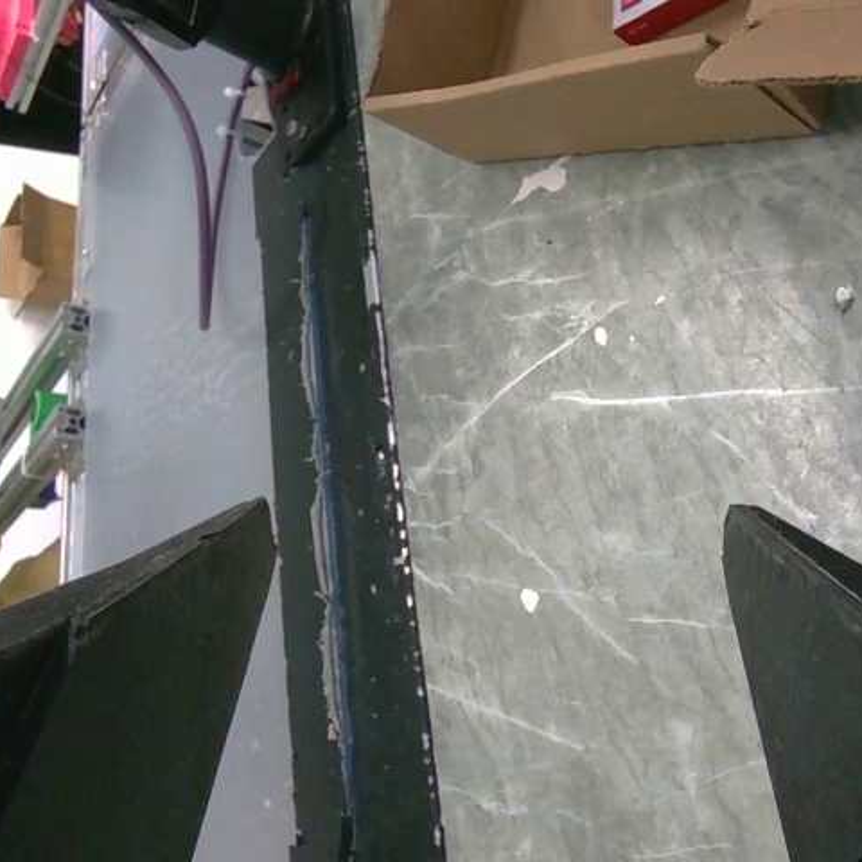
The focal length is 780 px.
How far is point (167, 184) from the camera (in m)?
0.70
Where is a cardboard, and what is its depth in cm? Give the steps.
Position in the image: (35, 255)
Edges: (32, 303), (42, 194)
Span in the image = sqrt((42 - 32)^2 + (303 - 194)^2) = 109 px
True span ≈ 35.0 cm
Distance from the camera = focal length * true span / span in the image = 780 * 35.0 / 109 = 250.5 cm
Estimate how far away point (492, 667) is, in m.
0.32
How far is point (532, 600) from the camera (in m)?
0.31
